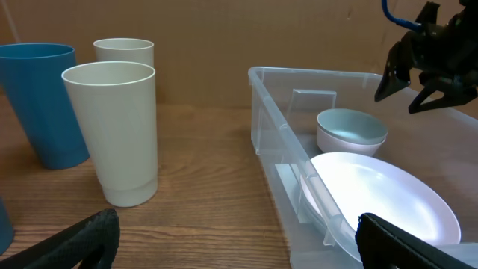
Q1. from the fingertips, is the container located at x=429, y=146 under 40 in away
(yes/no)
A1. Yes.

Q2. fingertips to the blue cup located at x=33, y=63 under 20 in? (yes/no)
A2. Yes.

Q3. Work out how far left or right the white cup located at x=110, y=86 is from the claw. Tell me briefly.
A3. Something like 4.7 in left.

Q4. How much space is there between your fingertips and the pale plate located at x=372, y=187? Tell me briefly.
A4. About 12.6 in.

Q5. If we only count the gripper's forward direction, how far is the white cup located at x=110, y=86 from the fingertips? Tell me briefly.
A5. It's 5.8 in.

Q6. Relative to the claw's center line in the wrist camera, how far up or down is the white cup located at x=110, y=86? Tell me briefly.
A6. Should be 0.6 in up.

